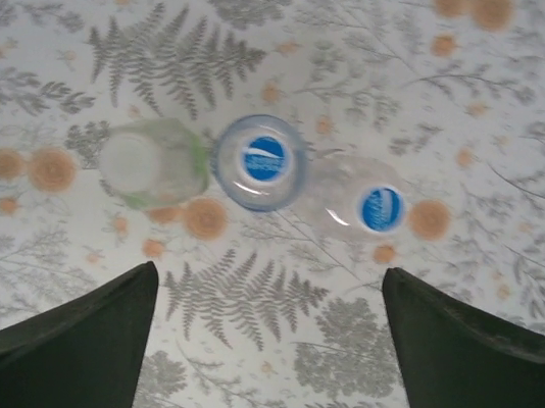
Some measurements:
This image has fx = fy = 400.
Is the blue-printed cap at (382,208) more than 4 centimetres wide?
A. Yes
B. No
B. No
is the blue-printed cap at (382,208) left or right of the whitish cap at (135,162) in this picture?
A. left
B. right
B. right
